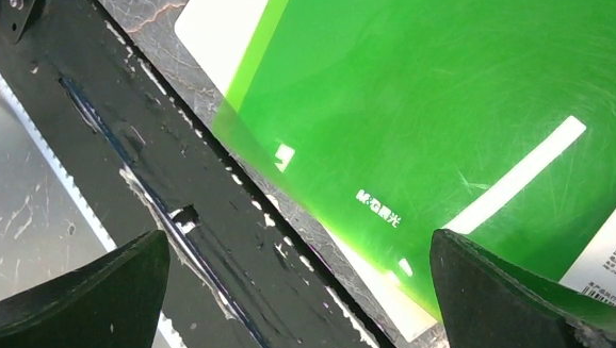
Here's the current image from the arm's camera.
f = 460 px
[request] For this image, is the camera closer to the spot at pixel 289,343 or not, when compared with the spot at pixel 604,85?
[reply] No
[request] Taking depth into account, what's the distance between the spot at pixel 131,189 and the spot at pixel 604,85 (metres)?
[reply] Around 0.282 metres, point to point.
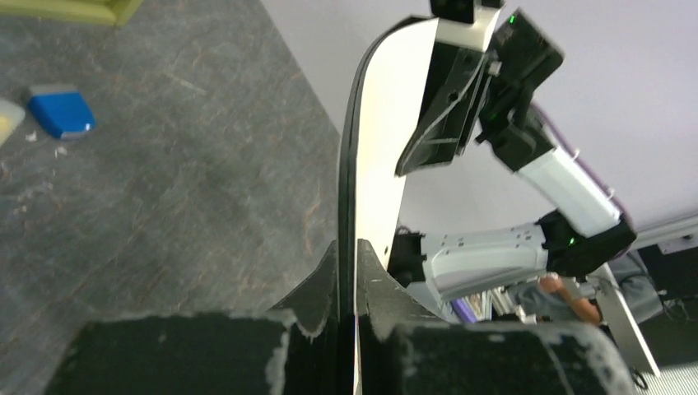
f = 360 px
[request] For this image, is the camera closer to the spot at pixel 632,49 or not, when compared with the spot at pixel 84,210?
[reply] No
[request] Taking depth into account, what's the distance between the spot at pixel 632,49 and the spot at pixel 72,100 (metres)?
[reply] Around 0.880 metres, point to point.
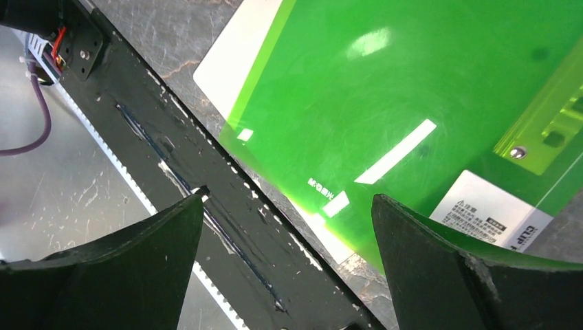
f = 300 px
[request] For this image, is the camera closer to the spot at pixel 479,139 or not, when compared with the spot at pixel 68,231?
[reply] Yes
[request] Taking depth into account, what's the distance between the spot at pixel 18,69 and the spot at pixel 170,69 (metres)?
[reply] Around 0.299 metres, point to point.
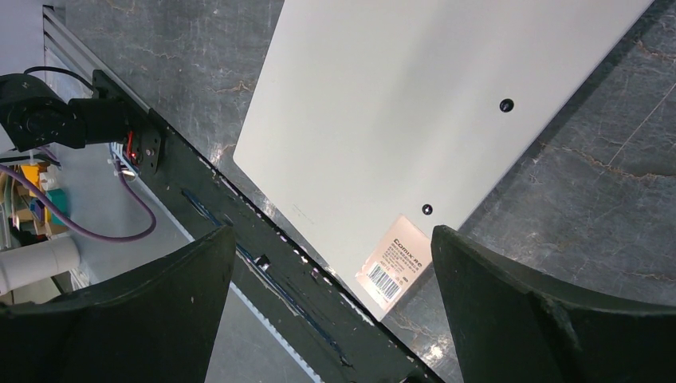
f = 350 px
[request] For this image, is the camera closer to the spot at pixel 585,110 or not, when compared with the spot at pixel 260,286?
[reply] Yes
[request] Taking depth into account, what's the distance between the spot at pixel 260,286 and the spot at pixel 49,223 (metres)?
[reply] Around 0.655 metres, point to point.
